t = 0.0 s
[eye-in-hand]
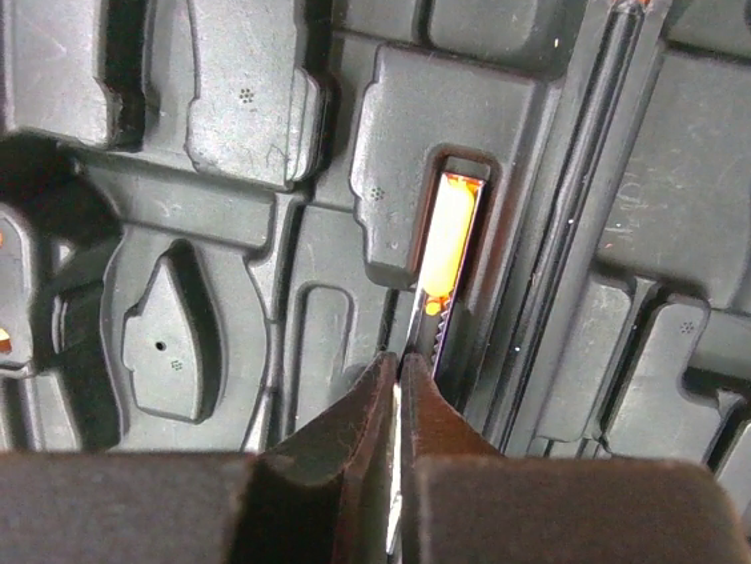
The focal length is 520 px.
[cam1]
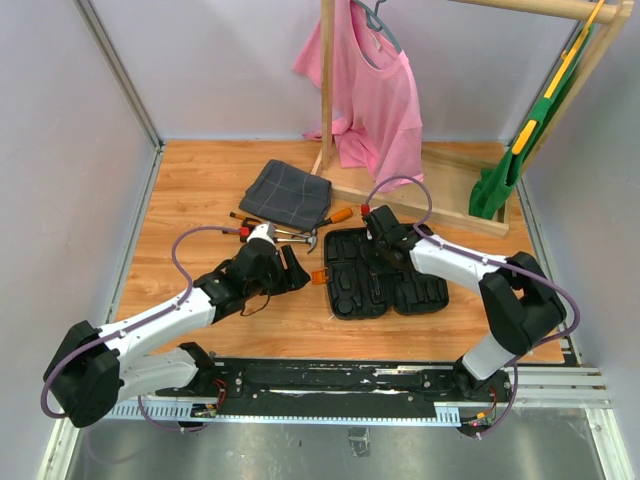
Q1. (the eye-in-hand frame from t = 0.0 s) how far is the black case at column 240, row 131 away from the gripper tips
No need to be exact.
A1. Around 3 inches to the black case at column 240, row 131.

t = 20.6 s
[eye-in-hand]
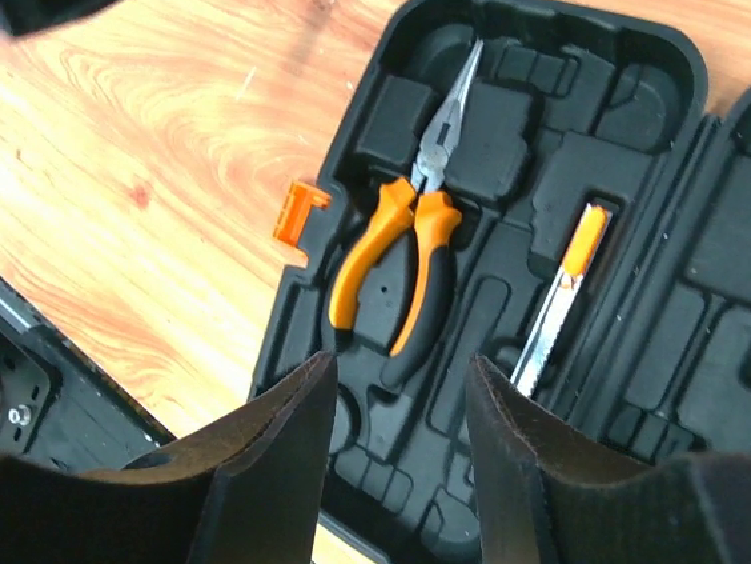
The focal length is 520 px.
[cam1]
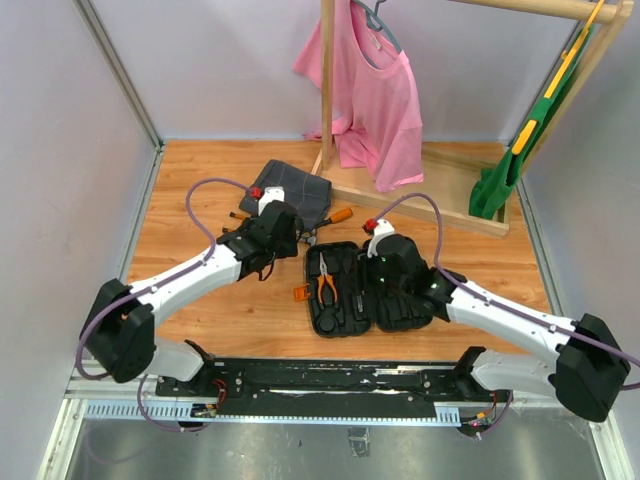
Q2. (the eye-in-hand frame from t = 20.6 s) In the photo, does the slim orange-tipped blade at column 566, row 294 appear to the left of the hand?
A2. no

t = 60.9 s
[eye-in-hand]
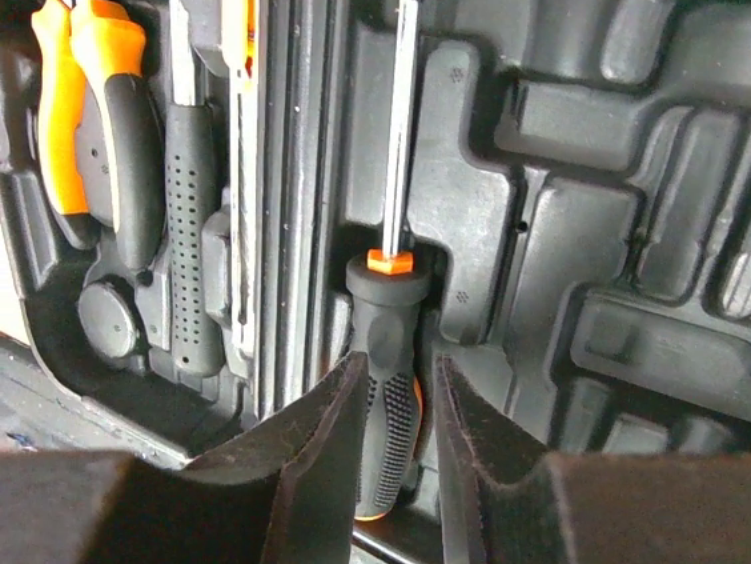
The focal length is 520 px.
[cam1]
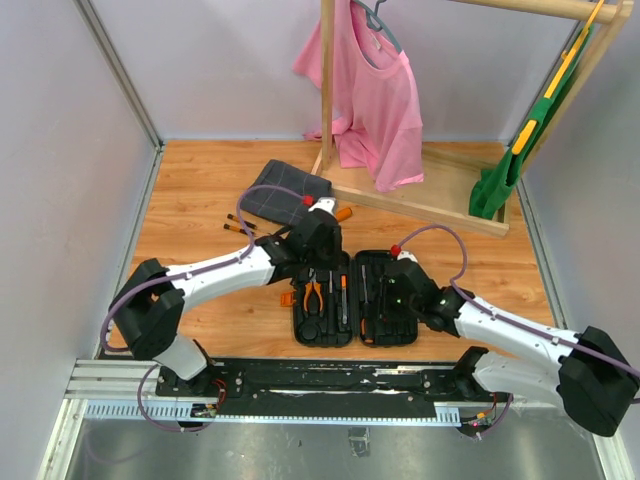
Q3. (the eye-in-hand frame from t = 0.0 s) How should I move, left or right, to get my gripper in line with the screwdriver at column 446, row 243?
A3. The answer is right.

